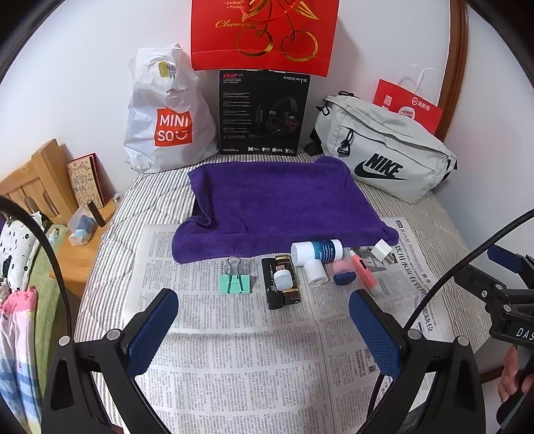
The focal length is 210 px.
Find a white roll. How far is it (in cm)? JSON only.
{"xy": [315, 272], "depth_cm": 27.6}
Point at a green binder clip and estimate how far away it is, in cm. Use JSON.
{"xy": [234, 282], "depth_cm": 27.2}
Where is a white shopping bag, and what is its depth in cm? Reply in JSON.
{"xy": [167, 114], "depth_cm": 34.5}
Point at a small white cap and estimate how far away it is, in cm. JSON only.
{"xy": [284, 277], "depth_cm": 26.6}
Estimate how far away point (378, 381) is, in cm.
18.6
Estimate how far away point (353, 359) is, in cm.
21.2
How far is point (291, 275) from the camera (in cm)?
27.1
